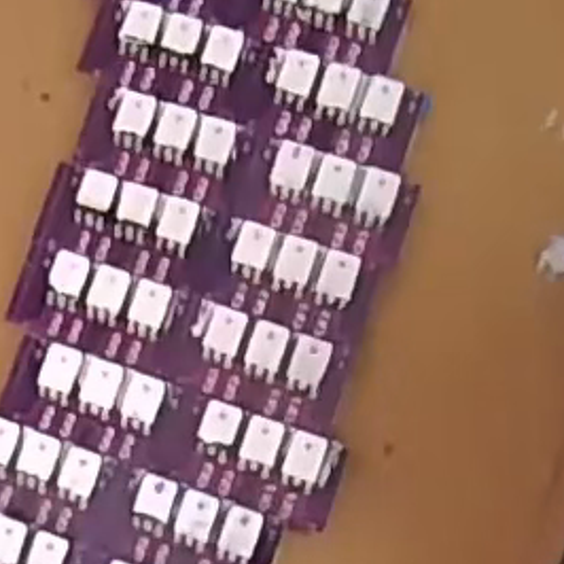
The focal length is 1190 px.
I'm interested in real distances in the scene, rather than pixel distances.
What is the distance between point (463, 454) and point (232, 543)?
0.111 meters

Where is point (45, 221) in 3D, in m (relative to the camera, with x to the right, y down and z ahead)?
(-0.109, -0.028, 0.550)

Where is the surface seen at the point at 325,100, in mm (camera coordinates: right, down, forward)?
(20, -83, 539)

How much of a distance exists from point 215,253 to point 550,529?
0.640 feet

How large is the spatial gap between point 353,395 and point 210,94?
0.152 meters

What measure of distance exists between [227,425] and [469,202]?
14.8 centimetres

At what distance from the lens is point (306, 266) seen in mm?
532

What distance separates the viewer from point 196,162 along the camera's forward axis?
54.3 centimetres

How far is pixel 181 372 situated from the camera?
53.6 centimetres

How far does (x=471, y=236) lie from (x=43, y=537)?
9.31 inches

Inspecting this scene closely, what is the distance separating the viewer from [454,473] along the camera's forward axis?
21.07 inches

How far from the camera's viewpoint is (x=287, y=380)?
530 millimetres

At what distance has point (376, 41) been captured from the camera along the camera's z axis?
1.762 ft

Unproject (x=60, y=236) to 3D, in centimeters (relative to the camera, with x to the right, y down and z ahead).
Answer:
(-10.2, -2.1, 54.8)

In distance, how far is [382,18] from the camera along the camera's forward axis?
53.8cm

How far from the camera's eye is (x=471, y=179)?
21.15 inches

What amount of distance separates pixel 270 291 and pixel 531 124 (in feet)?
0.464

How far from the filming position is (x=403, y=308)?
53.6 cm
